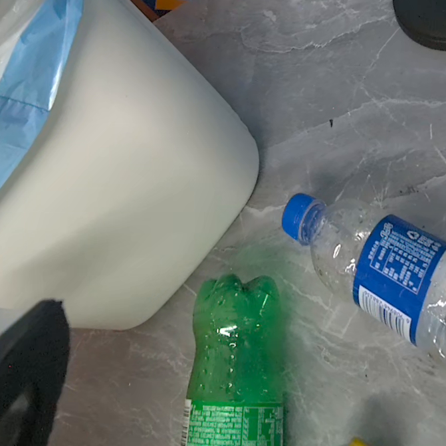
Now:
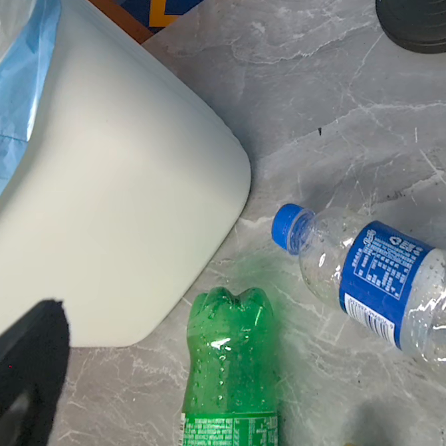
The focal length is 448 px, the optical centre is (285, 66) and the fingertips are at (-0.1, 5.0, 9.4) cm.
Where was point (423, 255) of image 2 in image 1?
[441, 251]
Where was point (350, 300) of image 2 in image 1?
[365, 293]
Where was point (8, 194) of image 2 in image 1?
[25, 164]
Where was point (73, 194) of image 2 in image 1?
[86, 170]
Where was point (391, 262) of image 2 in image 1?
[409, 256]
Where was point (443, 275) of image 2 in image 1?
out of view
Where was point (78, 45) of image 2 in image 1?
[102, 16]
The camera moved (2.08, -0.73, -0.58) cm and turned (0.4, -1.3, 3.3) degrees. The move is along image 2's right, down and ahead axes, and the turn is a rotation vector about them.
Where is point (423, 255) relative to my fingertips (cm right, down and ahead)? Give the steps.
In image 1: (441, 251)
Lens distortion: small
With the camera's turn undone = (441, 251) rotated by (-0.4, 1.3, -3.3) degrees = (464, 247)
Parallax in x = 464 − 423 = 41 px
Pixels from centre = 464 − 285 = 179 px
Depth = (focal length × move right − pixels from centre × move ahead) ÷ parallax = (448 × 2.08 − 179 × (-0.58)) ÷ 41 = (931.84 − (-103.82)) ÷ 41 = 1035.66 ÷ 41 = 25.3 cm
Right of the camera ≈ 7.8 cm
Down from the camera ≈ 10.0 cm
From the fingertips = (right, down, depth) − fingertips = (7.8, 10.0, 25.3) − (-0.1, 5.0, 9.4) = (7.9, 5.0, 15.9) cm
Between the fingers? no
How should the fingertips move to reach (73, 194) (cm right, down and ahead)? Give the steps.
In image 1: (86, 170)
Lens distortion: small
With the camera's turn undone = (86, 170) rotated by (-0.4, 1.3, -3.3) degrees = (104, 183)
Parallax in x = 104 − 73 = 31 px
Pixels from centre = 104 − 285 = -181 px
Depth = (focal length × move right − pixels from centre × move ahead) ÷ parallax = (448 × 2.08 − (-181) × (-0.58)) ÷ 31 = (931.84 − 104.98) ÷ 31 = 826.86 ÷ 31 = 26.7 cm
Right of the camera ≈ -12.6 cm
Down from the camera ≈ 7.1 cm
From the fingertips = (right, down, depth) − fingertips = (-12.6, 7.1, 26.7) − (-0.1, 5.0, 9.4) = (-12.5, 2.1, 17.3) cm
Between the fingers? no
